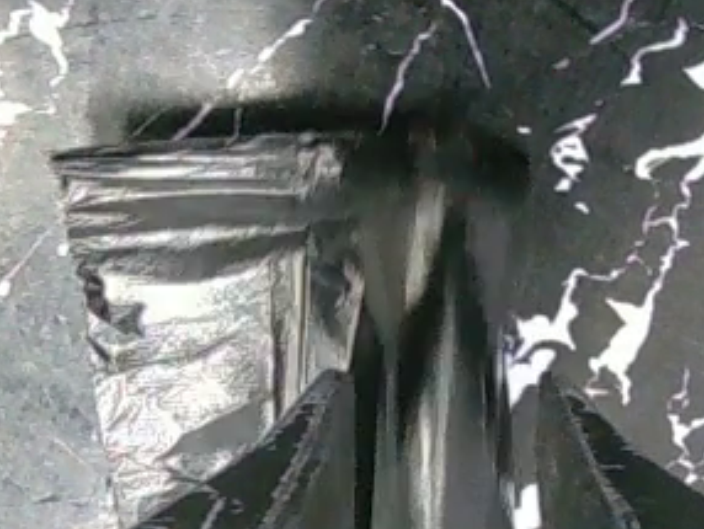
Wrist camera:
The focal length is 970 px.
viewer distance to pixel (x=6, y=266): 18.0 centimetres
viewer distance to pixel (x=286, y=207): 16.0 centimetres
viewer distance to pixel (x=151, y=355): 17.9 centimetres
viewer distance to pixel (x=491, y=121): 16.3 centimetres
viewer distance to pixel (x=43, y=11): 16.1 centimetres
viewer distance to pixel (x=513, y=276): 17.4 centimetres
